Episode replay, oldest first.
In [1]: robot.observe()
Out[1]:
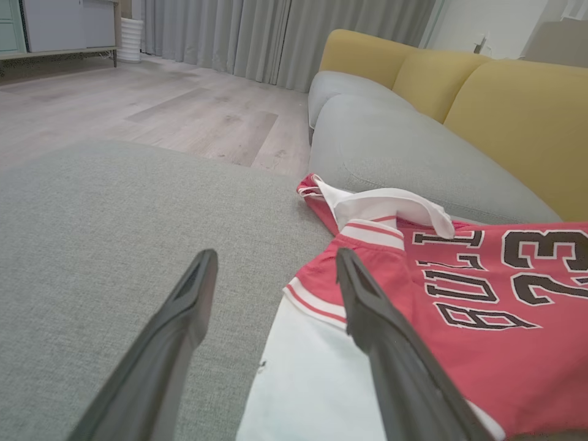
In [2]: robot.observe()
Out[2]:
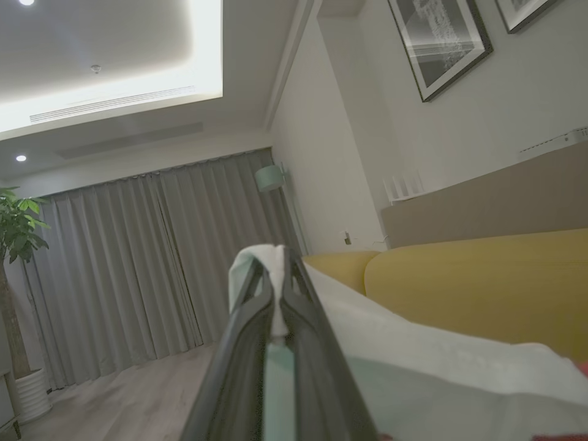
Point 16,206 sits 2406 mm from the camera.
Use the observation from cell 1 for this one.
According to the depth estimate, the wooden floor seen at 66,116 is 1360 mm from the camera.
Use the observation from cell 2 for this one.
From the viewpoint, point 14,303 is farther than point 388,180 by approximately 745 mm.
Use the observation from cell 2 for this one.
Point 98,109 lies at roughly 2525 mm from the camera.
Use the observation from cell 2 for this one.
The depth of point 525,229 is 992 mm.
